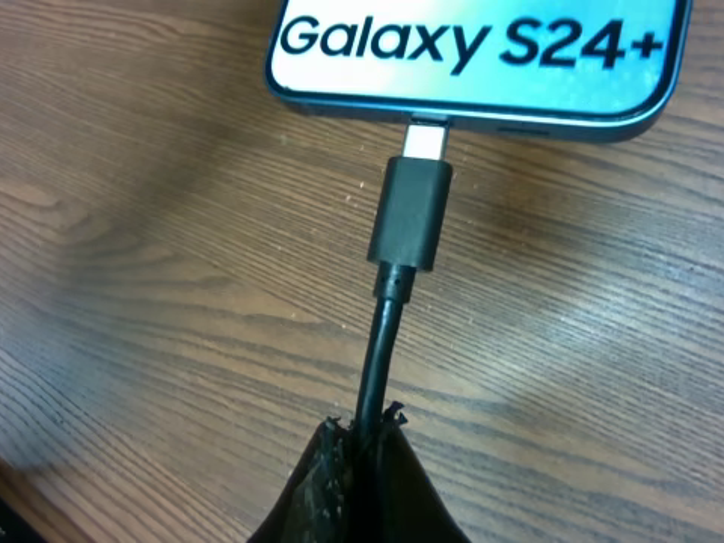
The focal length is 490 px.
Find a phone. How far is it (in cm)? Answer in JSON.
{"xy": [552, 68], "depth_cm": 8.1}
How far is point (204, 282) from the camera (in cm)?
31.0
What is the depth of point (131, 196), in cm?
34.9
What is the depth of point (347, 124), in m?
0.294
